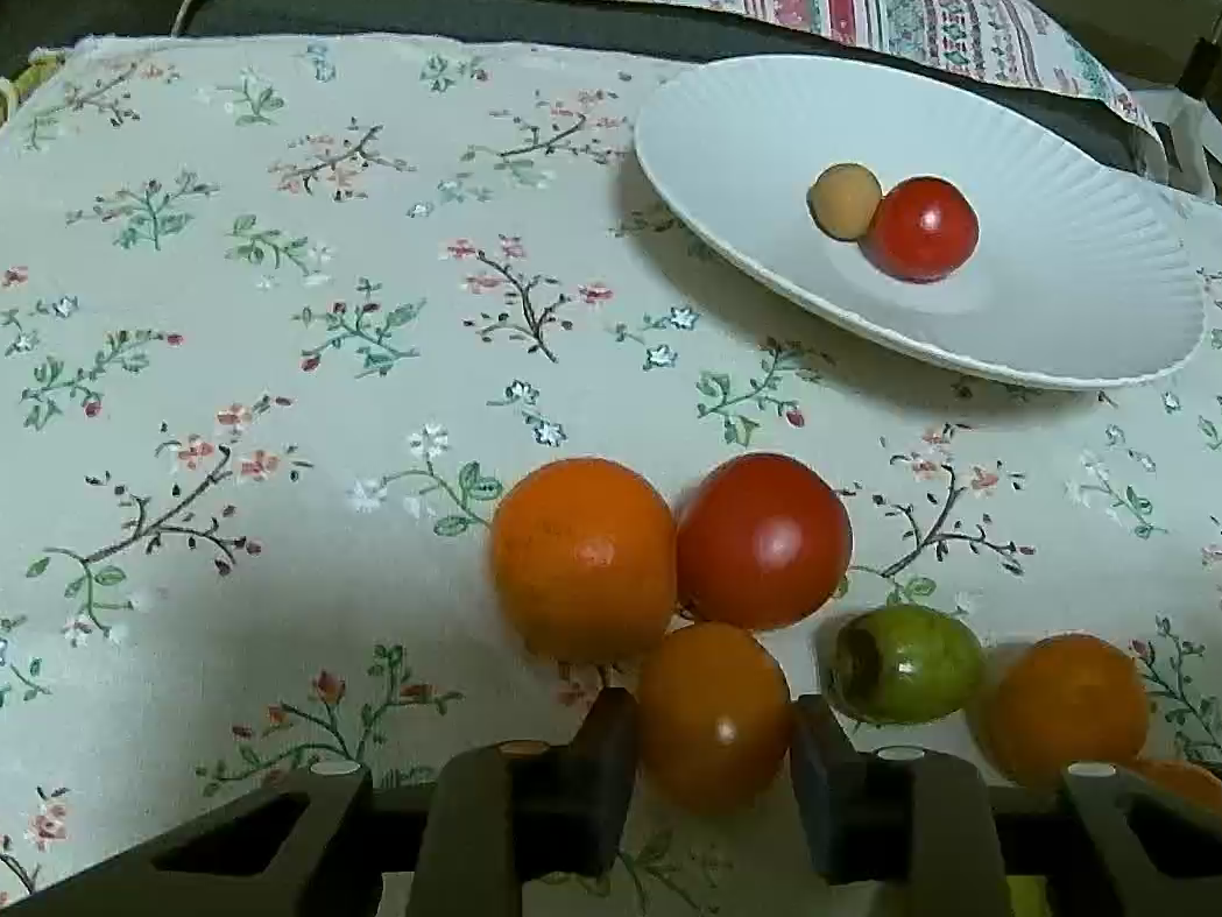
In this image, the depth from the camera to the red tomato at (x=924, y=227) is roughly 28.6 cm.
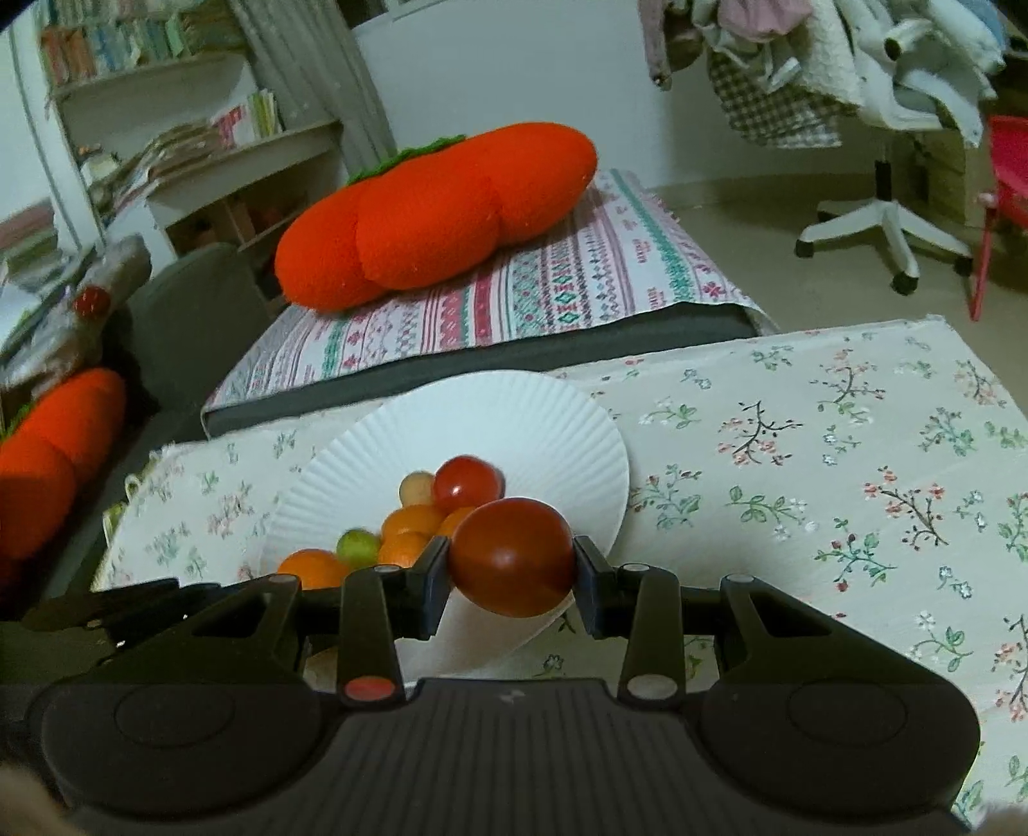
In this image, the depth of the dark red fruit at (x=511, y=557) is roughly 11.9 cm.
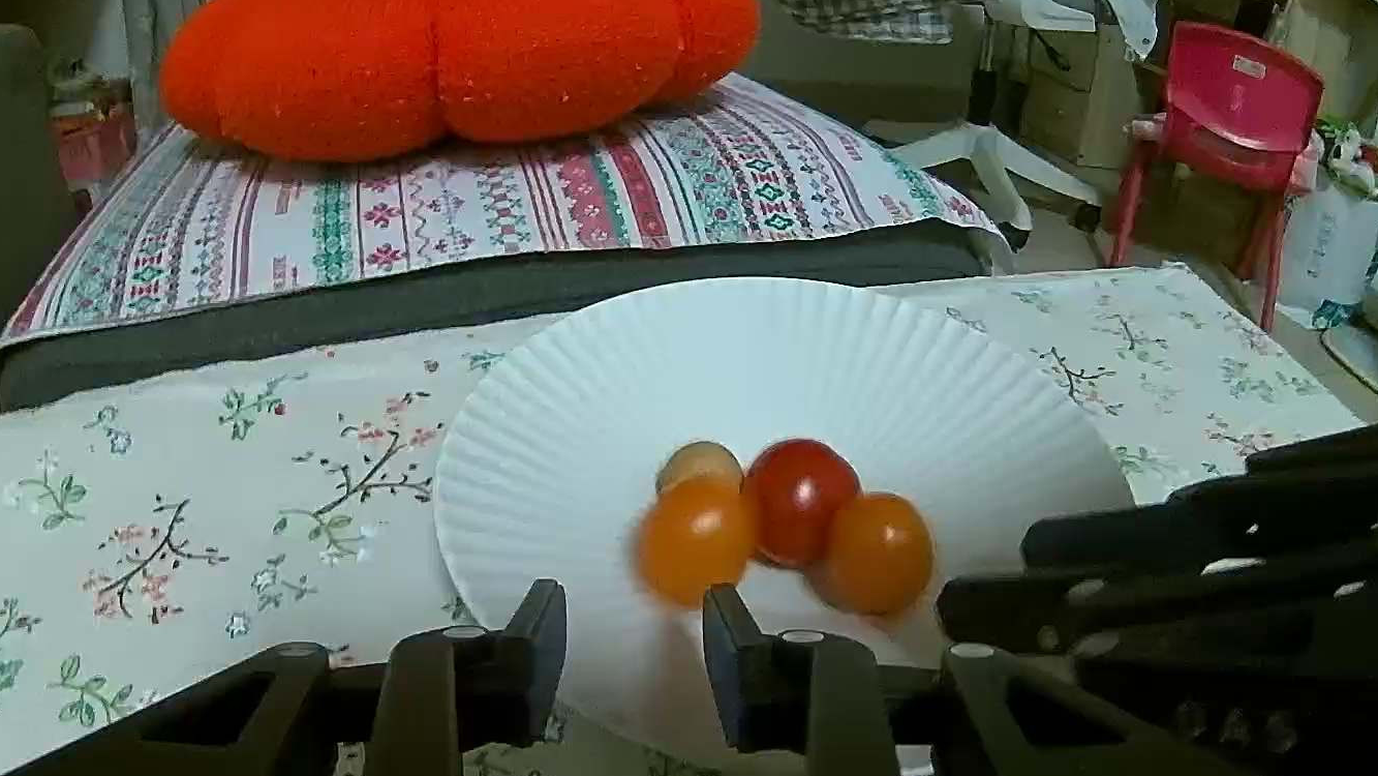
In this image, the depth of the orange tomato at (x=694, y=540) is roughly 20.9 cm.
